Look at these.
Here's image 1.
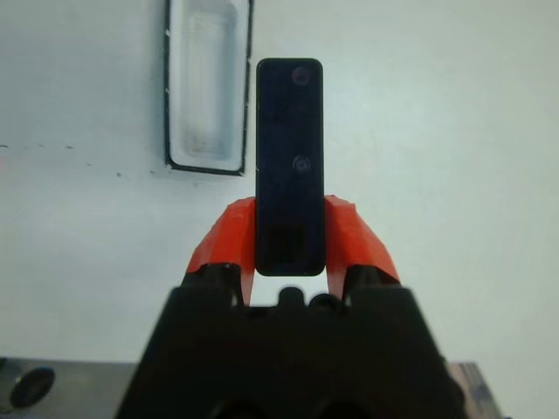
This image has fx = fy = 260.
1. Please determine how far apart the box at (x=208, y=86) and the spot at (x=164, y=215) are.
~92 mm
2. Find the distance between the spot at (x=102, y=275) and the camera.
~183 mm
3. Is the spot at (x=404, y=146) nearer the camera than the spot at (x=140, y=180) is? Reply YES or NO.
NO
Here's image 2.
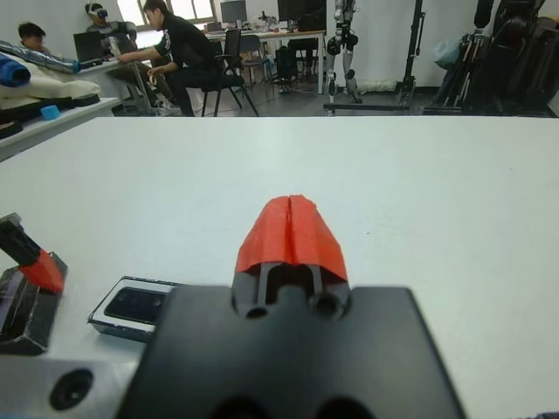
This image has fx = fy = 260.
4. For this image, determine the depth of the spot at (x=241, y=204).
~367 mm
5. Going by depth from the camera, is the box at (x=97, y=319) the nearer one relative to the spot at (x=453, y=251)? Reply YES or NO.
YES
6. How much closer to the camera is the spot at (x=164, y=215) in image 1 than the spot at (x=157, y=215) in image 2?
182 mm
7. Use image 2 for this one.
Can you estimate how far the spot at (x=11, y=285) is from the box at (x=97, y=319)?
~120 mm
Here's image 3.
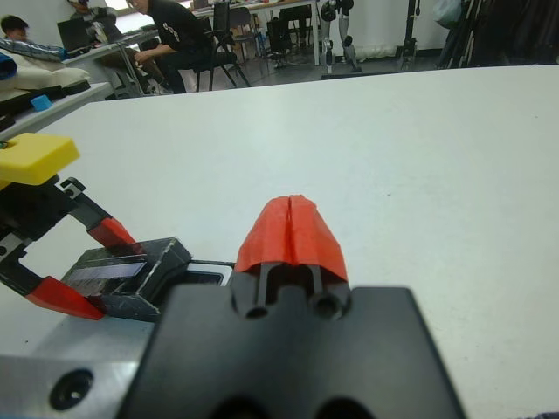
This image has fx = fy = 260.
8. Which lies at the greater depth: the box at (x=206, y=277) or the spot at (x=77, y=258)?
the spot at (x=77, y=258)
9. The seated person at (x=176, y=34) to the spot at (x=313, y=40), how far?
~1869 mm
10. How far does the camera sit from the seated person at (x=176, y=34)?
~2463 mm
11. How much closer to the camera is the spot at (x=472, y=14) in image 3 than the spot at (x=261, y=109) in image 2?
1070 mm
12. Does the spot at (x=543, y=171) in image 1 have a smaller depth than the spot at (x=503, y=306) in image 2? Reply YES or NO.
NO
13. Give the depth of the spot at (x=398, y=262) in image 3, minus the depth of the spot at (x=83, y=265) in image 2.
-89 mm
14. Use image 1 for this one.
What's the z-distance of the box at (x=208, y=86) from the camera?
~171 mm
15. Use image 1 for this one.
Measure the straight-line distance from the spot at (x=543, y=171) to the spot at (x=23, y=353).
~477 mm
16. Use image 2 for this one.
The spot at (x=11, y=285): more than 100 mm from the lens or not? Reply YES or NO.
YES
